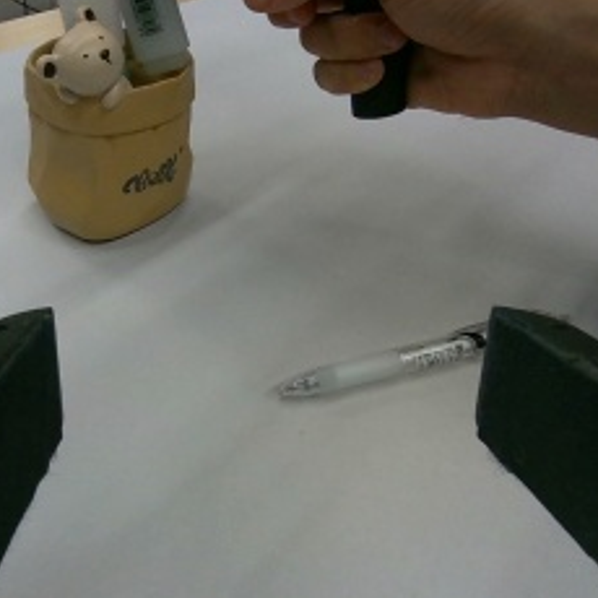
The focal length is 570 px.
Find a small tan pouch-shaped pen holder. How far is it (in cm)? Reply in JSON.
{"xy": [110, 165], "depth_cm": 25.3}
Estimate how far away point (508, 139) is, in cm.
39.8
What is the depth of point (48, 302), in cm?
25.5
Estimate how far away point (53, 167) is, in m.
0.26
